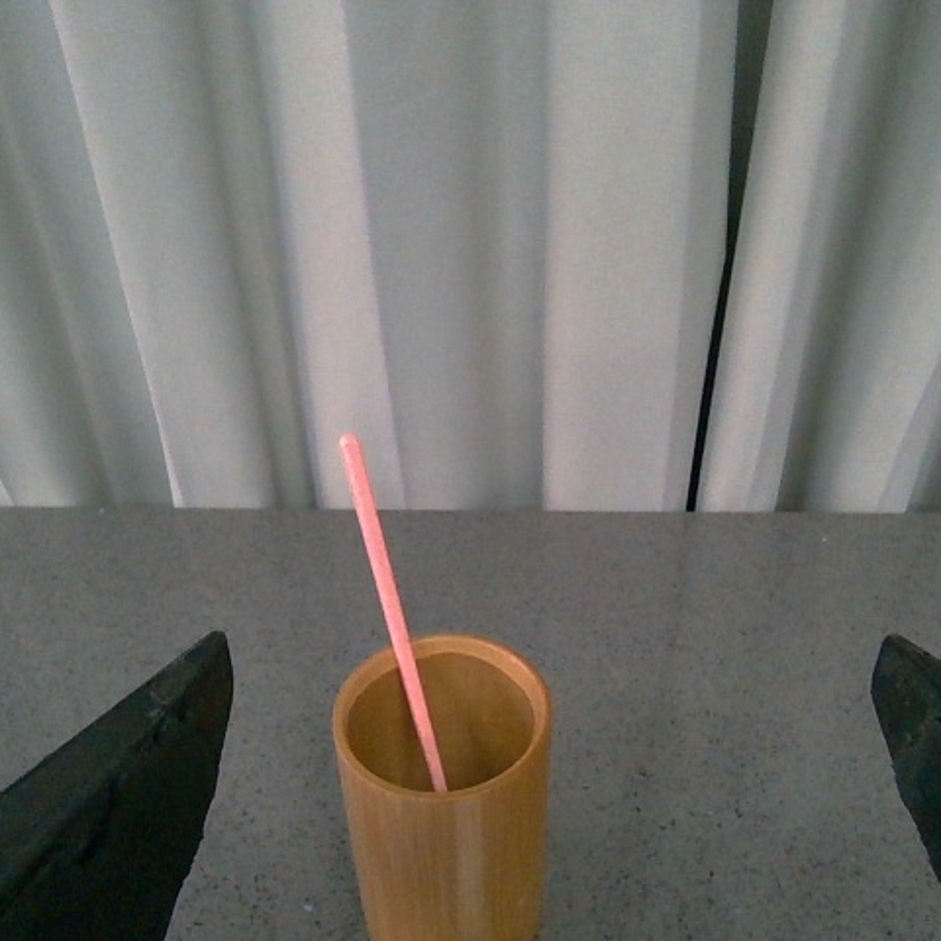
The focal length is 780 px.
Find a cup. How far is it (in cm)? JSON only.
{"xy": [447, 863], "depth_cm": 27.2}
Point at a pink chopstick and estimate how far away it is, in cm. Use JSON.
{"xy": [351, 455], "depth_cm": 30.5}
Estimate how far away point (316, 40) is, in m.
0.472
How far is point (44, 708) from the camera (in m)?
0.466
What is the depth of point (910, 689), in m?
0.092
